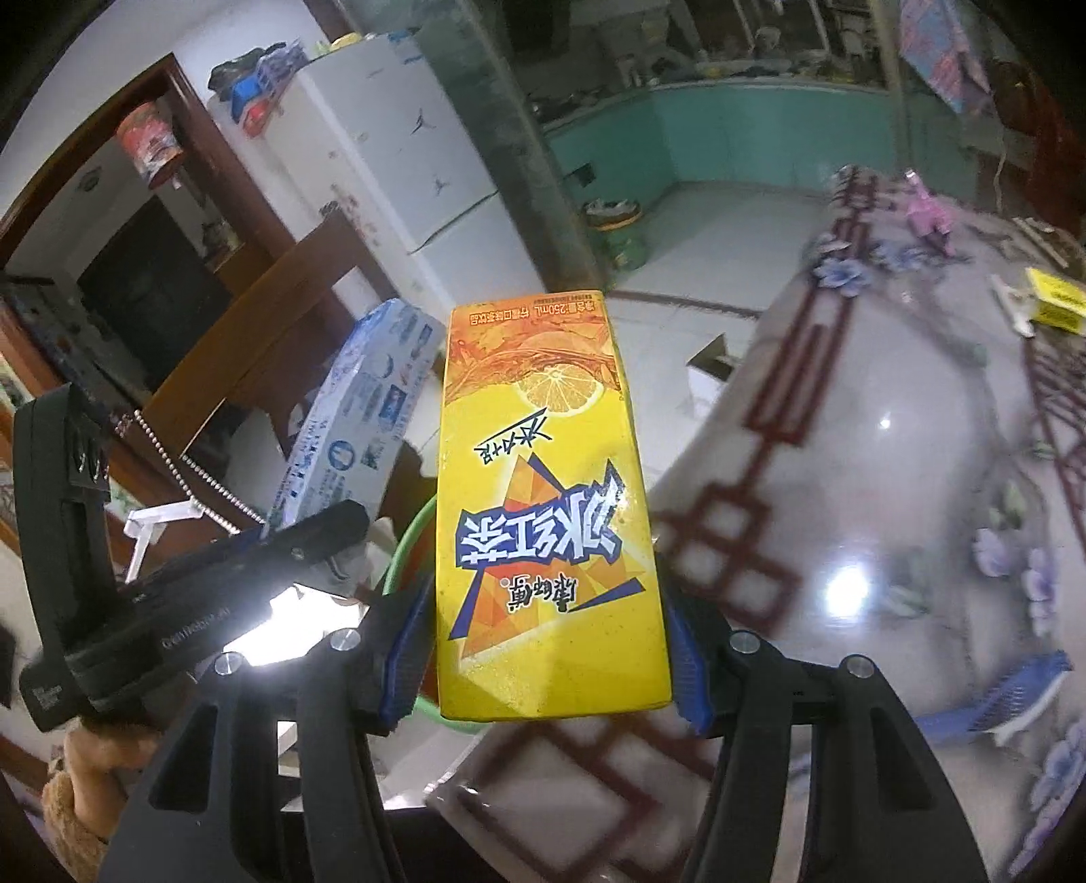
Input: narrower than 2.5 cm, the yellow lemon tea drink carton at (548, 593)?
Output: no
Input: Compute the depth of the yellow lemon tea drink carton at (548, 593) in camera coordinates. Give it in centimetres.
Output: Roughly 9.2 cm from the viewpoint.
